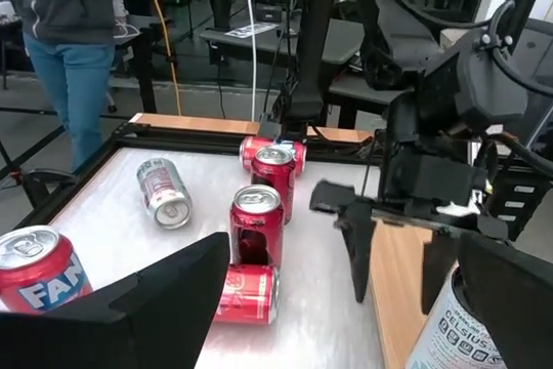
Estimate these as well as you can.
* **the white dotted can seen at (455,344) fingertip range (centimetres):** 13.9
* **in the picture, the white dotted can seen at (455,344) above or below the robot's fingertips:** below
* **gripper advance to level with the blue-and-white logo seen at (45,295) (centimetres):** 15.1
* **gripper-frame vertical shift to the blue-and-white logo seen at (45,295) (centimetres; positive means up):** -14.1
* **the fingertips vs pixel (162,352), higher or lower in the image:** higher
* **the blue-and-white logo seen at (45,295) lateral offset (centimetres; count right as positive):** -25.4
